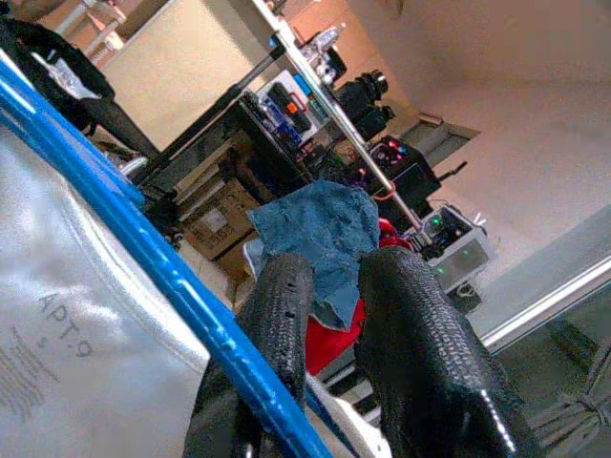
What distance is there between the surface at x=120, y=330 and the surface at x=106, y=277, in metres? 0.021 metres
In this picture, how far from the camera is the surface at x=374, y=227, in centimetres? 103.9 centimetres
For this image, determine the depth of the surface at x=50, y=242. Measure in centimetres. 13.7 centimetres
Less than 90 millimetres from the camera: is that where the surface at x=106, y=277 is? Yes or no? No
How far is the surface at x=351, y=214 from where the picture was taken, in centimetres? 106.9 centimetres
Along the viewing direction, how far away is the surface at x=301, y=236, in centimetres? 107.9 centimetres
